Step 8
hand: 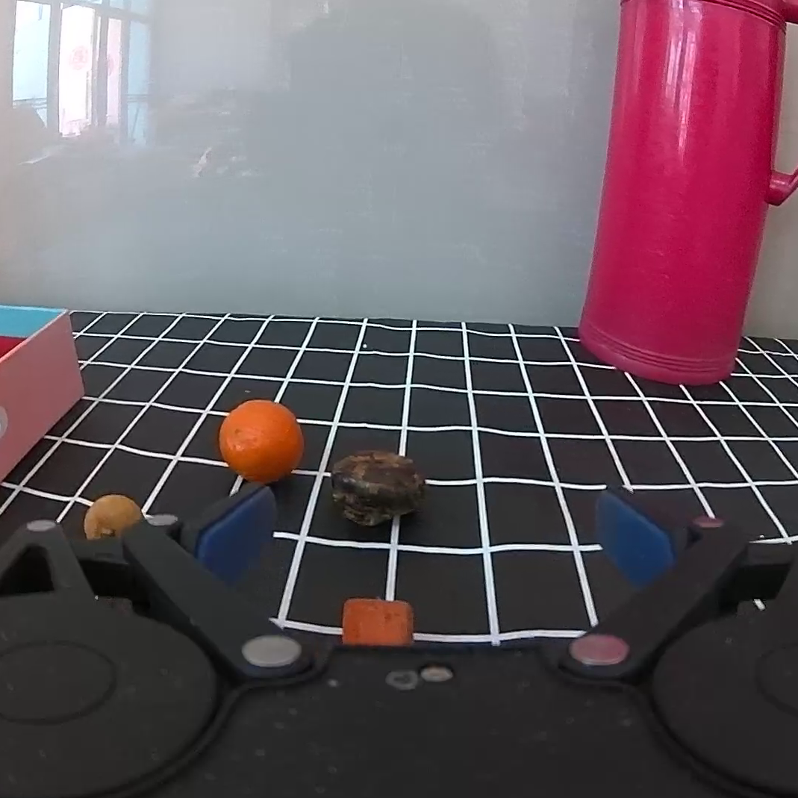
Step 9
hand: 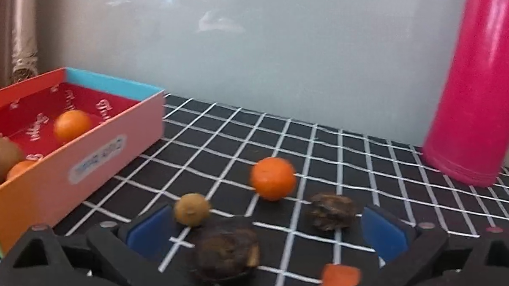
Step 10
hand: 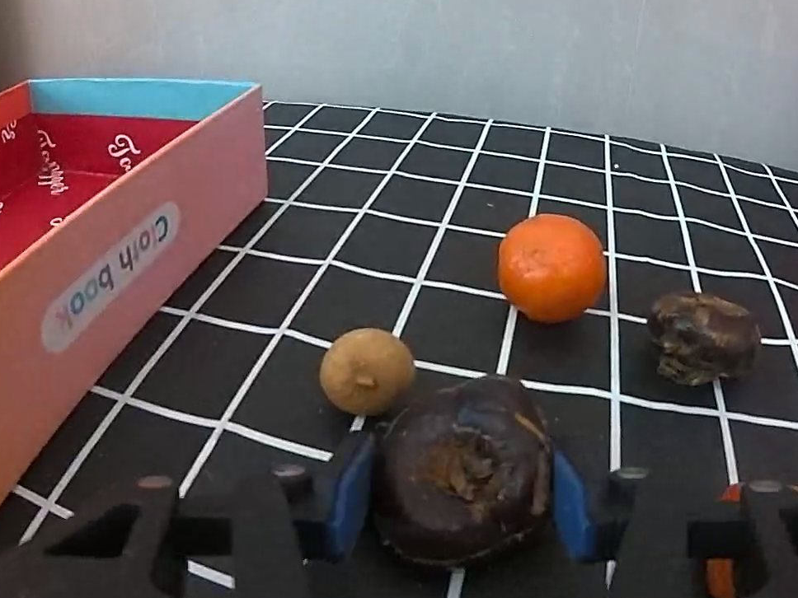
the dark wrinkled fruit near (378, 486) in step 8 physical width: 38 mm
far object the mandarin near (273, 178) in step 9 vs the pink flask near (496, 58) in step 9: the pink flask
